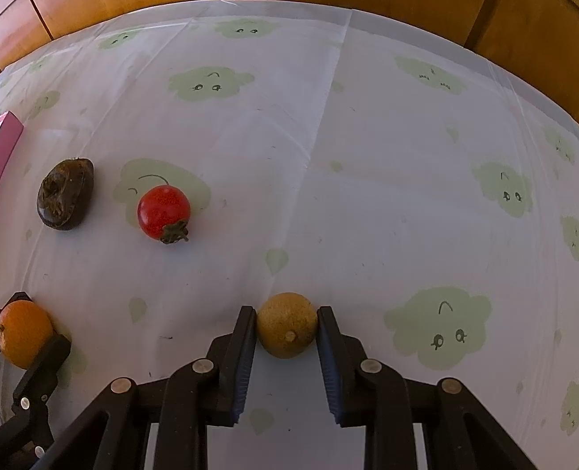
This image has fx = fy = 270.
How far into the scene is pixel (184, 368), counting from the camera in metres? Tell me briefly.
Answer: 0.072 m or so.
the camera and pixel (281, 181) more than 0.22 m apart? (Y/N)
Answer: N
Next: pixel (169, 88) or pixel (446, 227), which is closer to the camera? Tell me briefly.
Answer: Pretty sure it's pixel (446, 227).
